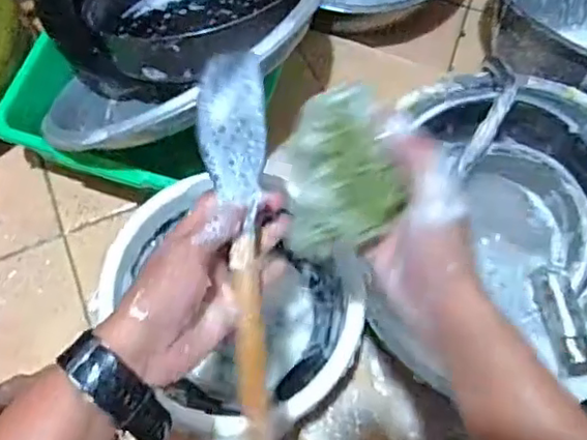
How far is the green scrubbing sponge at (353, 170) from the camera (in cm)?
37.9
